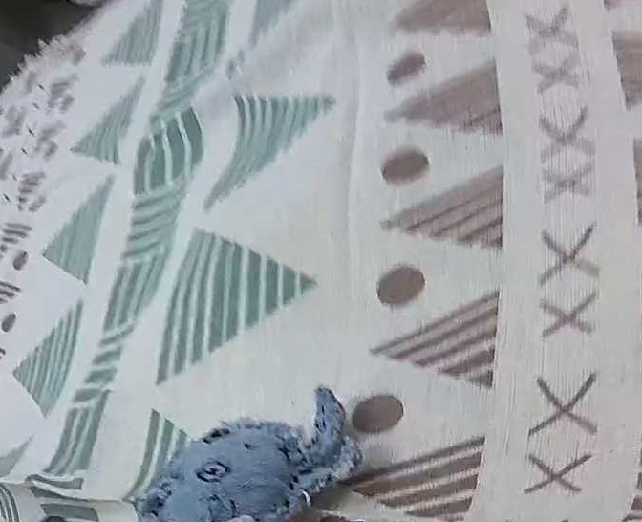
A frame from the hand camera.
Between pixel x=451, y=407 and pixel x=56, y=174, which is at greater depth?
a: pixel x=451, y=407 b: pixel x=56, y=174
b: pixel x=56, y=174

Of pixel x=558, y=427 and pixel x=266, y=410, which one is farther from the camera?
a: pixel x=266, y=410 b: pixel x=558, y=427
a: pixel x=266, y=410

checking depth order, pixel x=102, y=340 or the blue plush whale located at x=246, y=474 nearer the camera?
a: pixel x=102, y=340 b: the blue plush whale located at x=246, y=474
b: the blue plush whale located at x=246, y=474

Give me the depth of pixel x=119, y=453.
a: 27.5 centimetres b: 18.1 centimetres
a: 27.5 centimetres

How far away from the viewer does pixel x=510, y=261 sit?
a: 10.5 centimetres b: 21.5 centimetres c: 15.0 centimetres d: 30.9 centimetres
b: 21.5 centimetres

